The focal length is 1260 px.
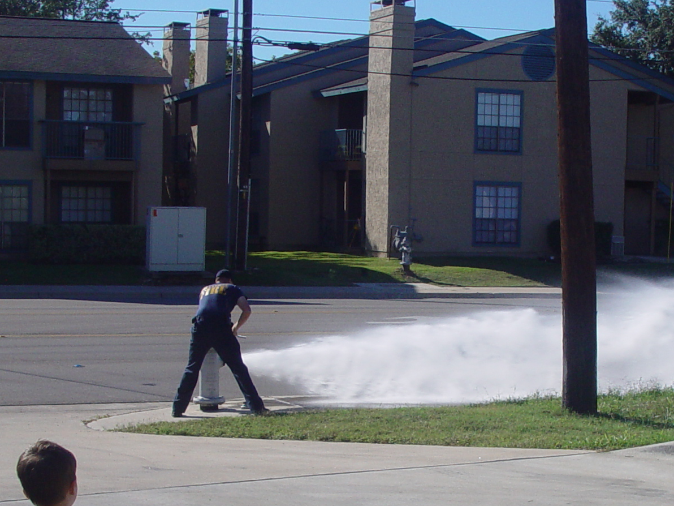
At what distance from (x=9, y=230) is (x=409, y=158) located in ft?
40.6

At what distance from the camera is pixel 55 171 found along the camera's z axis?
39.1 m

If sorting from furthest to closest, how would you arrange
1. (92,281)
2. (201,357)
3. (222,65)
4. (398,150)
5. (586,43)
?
(222,65)
(398,150)
(92,281)
(201,357)
(586,43)

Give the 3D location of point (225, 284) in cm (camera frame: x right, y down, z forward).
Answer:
(-119, 34, 1375)

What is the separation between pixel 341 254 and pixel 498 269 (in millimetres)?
6219

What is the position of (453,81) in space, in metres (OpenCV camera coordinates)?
(3.78, -5.53, 41.04)

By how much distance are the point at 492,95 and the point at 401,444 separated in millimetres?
31549

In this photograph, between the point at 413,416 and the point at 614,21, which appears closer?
the point at 413,416

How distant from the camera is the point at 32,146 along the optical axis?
127ft

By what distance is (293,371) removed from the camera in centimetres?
1706

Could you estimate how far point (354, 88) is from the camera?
42608 mm

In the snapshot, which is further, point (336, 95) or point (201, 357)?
point (336, 95)

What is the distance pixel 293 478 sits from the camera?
9.23m

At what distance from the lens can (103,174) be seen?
39.6 metres

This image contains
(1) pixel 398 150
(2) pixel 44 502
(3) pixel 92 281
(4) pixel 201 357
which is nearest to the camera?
(2) pixel 44 502

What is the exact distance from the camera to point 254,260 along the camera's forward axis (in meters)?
39.2

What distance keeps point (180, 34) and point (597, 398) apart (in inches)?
1666

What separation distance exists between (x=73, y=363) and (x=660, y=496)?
10955 mm

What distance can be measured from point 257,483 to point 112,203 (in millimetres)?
32224

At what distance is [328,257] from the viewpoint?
133 feet

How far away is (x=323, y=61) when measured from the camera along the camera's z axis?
1822 inches

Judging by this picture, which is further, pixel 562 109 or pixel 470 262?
pixel 470 262

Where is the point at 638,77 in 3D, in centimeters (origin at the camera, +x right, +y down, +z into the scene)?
(1020, -596, 4256)
